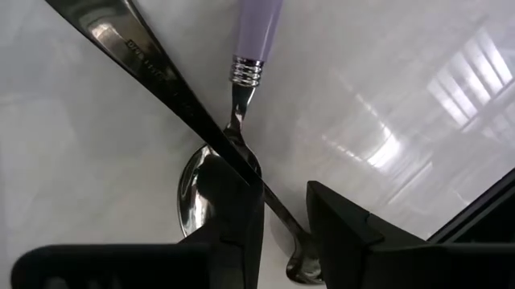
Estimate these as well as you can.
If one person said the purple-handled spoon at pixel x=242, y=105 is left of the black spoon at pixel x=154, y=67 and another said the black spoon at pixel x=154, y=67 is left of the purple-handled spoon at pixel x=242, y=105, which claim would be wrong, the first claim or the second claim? The first claim
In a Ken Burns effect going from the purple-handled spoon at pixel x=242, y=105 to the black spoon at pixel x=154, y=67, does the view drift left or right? Left
